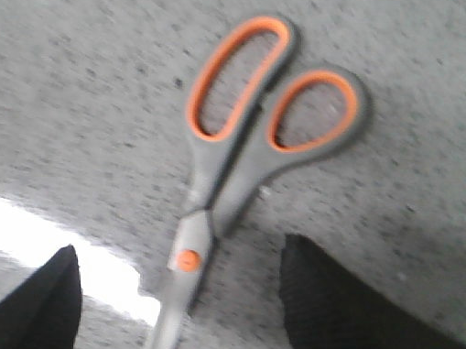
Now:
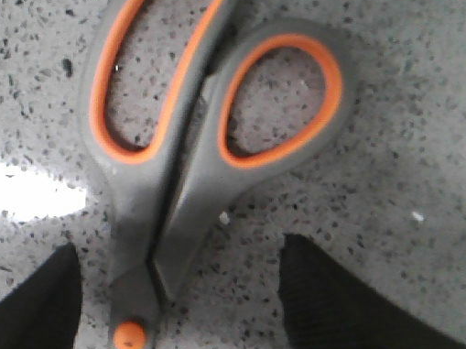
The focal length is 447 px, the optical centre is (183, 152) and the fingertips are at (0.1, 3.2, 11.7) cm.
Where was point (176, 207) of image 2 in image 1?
[232, 174]
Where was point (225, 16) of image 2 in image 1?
[283, 58]
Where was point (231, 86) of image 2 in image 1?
[281, 100]
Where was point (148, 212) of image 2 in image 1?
[213, 176]
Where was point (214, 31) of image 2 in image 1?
[274, 67]
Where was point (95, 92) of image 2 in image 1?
[193, 95]
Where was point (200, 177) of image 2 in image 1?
[251, 155]
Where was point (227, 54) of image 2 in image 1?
[281, 82]
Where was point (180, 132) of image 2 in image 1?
[243, 128]
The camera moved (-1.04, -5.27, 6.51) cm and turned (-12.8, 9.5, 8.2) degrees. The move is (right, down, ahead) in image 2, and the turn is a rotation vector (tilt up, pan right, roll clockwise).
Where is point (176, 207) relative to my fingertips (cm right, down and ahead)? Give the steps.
In image 1: (232, 174)
Lens distortion: small
Corrected for the turn = (232, 174) rotated by (12.8, -9.5, -8.2) degrees = (153, 72)
Parallax in y = 72 - 207 = -135 px
Pixels from centre = 72 - 152 = -80 px
Depth = (focal length * move down - pixels from centre * move ahead) / parallax = (447 * (-5.27) - (-80) * 6.51) / (-135) = (-2355.69 - (-520.8)) / (-135) = -1834.89 / (-135) = 13.6 cm
Right of the camera = (x - centre x) * depth / focal length = (176 - 183) * 13.6 / 447 = -0.2 cm
Down from the camera = (y - centre y) * depth / focal length = (207 - 152) * 13.6 / 447 = 1.7 cm
From the fingertips = (right, down, depth) - fingertips = (-0.2, 1.7, 13.6) - (0.1, 3.2, 11.7) = (-0.3, -1.5, 1.9) cm
Is that point where the fingertips would close? no
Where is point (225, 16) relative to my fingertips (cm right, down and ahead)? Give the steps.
In image 1: (283, 58)
Lens distortion: small
Corrected for the turn = (283, 58) rotated by (12.8, -9.5, -8.2) degrees = (189, -59)
Parallax in y = -59 - 16 = -75 px
Pixels from centre = -59 - 152 = -211 px
Depth = (focal length * move down - pixels from centre * move ahead) / parallax = (447 * (-5.27) - (-211) * 6.51) / (-75) = (-2355.69 - (-1373.61)) / (-75) = -982.08 / (-75) = 13.1 cm
Right of the camera = (x - centre x) * depth / focal length = (225 - 183) * 13.1 / 447 = 1.2 cm
Down from the camera = (y - centre y) * depth / focal length = (16 - 152) * 13.1 / 447 = -4.0 cm
From the fingertips = (right, down, depth) - fingertips = (1.2, -4.0, 13.1) - (0.1, 3.2, 11.7) = (1.1, -7.2, 1.4) cm
Is that point where the fingertips would close? no
